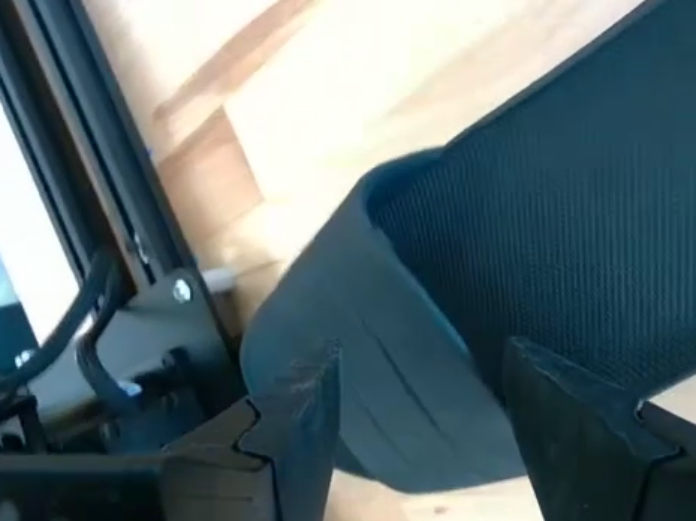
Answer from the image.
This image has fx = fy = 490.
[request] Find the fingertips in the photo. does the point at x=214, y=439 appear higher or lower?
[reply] lower
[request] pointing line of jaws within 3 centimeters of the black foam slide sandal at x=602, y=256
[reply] no
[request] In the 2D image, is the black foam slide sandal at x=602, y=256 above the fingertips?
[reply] yes
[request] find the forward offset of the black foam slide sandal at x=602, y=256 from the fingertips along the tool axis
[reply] 1.0 centimeters
